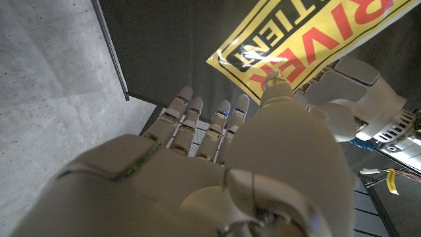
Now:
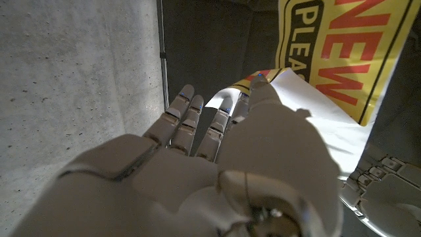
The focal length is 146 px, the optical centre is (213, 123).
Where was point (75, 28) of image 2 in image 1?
out of view
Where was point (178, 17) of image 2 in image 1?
out of view
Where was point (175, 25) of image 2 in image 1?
out of view
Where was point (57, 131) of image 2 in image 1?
out of view
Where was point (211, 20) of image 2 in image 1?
out of view
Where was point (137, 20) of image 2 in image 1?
out of view
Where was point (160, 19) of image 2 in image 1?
out of view
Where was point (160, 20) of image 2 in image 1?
out of view
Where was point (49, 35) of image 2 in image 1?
out of view
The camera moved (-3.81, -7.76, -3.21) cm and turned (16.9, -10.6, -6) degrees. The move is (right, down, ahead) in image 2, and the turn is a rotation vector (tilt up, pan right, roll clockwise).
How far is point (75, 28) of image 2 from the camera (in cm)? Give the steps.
Same point in image 1: out of view, so can't triangulate
Estimated depth ≈ 42.2 cm
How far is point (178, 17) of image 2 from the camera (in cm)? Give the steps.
Same point in image 1: out of view, so can't triangulate
Estimated depth ≈ 58.3 cm
